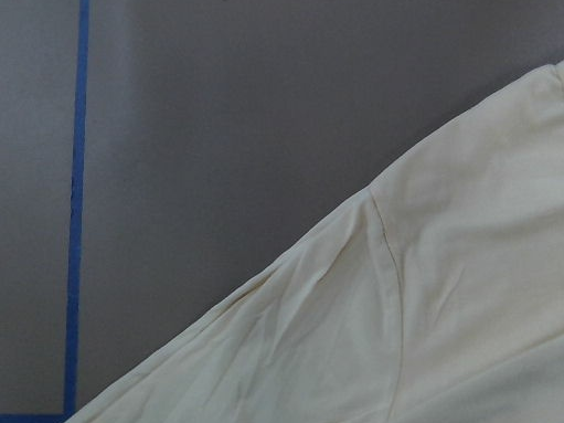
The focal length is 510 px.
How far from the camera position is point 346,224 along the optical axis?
29.7cm

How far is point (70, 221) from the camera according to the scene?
368 mm

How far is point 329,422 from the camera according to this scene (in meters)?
0.282

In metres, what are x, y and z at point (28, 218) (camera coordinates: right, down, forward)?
(-0.189, 0.005, 0.380)

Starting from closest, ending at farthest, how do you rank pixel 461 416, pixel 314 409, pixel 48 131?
pixel 461 416
pixel 314 409
pixel 48 131

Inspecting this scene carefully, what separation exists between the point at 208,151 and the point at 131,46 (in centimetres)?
11.1

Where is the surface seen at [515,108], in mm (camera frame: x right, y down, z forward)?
(129, -57, 281)

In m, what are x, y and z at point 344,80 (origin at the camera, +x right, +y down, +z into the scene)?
(0.040, -0.084, 0.325)

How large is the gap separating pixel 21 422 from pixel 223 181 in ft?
0.706

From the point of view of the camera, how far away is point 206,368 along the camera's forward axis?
31.2cm

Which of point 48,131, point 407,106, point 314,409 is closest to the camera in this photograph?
point 314,409

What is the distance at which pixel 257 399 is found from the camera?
299 millimetres

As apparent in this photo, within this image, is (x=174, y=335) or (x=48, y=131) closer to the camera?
(x=174, y=335)

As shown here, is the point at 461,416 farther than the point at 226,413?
No

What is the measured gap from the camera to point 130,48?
38.3 centimetres

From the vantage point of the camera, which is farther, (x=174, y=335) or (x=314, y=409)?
(x=174, y=335)

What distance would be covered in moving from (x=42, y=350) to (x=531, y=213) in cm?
32.5

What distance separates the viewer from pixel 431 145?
289 mm

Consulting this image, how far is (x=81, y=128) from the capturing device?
0.382 metres

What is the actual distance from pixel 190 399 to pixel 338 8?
0.874 ft

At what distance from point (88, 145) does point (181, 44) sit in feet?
0.329

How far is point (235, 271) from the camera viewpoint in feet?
1.057

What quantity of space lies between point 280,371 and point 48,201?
0.215m
